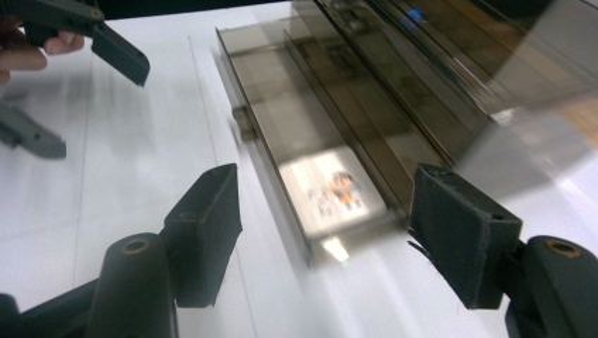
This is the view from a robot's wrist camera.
the drawer at pixel (332, 233) camera depth: 7.6 inches.
depth to the printed card at pixel (332, 190): 8.3 inches.
the surface at (144, 21)-the surface at (497, 316) closer to camera: The surface at (497, 316).
closest to lens, the surface at (260, 97) or the surface at (327, 268): The surface at (327, 268).
the surface at (533, 155) observed depth: 6.3 inches.
